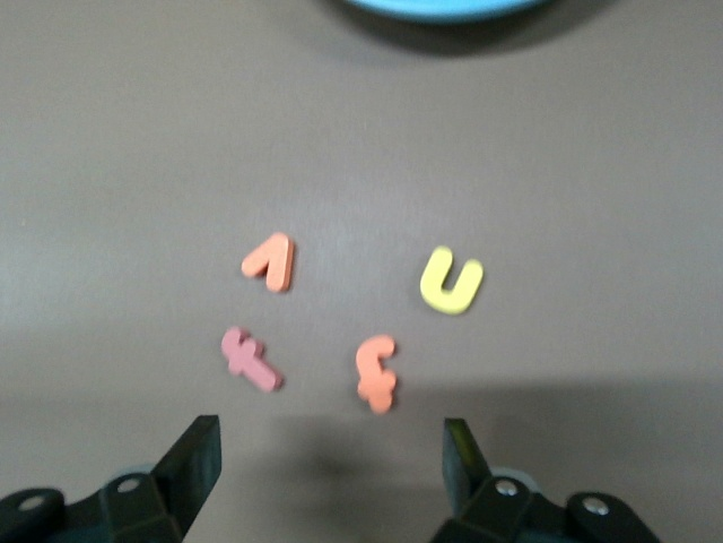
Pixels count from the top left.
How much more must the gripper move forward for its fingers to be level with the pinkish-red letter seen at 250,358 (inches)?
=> 1.6 in
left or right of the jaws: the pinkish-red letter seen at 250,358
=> left
